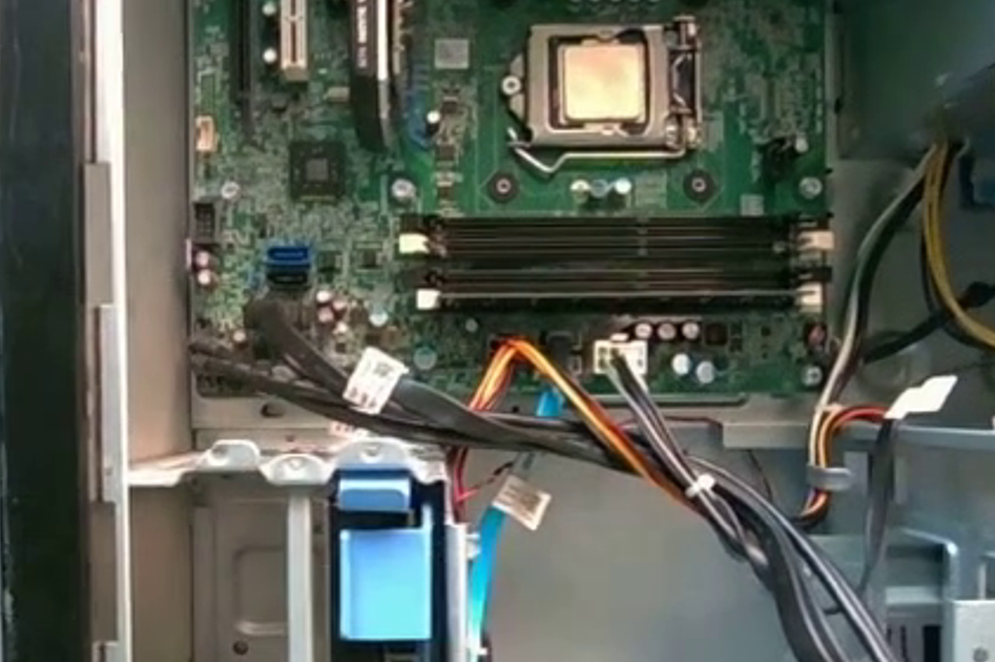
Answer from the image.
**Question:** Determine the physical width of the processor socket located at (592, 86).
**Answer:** Close to 46 mm.

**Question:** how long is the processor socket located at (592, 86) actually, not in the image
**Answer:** 74 mm end to end.

